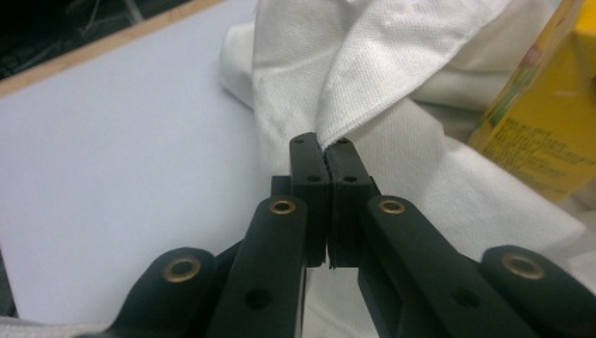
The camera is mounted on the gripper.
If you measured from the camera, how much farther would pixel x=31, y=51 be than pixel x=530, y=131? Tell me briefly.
Something like 51.0 inches.
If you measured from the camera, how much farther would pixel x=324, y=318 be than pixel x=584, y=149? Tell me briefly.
Something like 1.2 inches.
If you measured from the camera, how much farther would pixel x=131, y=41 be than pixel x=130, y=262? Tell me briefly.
Something like 4.7 inches.
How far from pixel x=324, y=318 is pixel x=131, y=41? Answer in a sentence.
It comes to 11.5 inches.
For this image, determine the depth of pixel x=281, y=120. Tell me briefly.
5.7 inches.
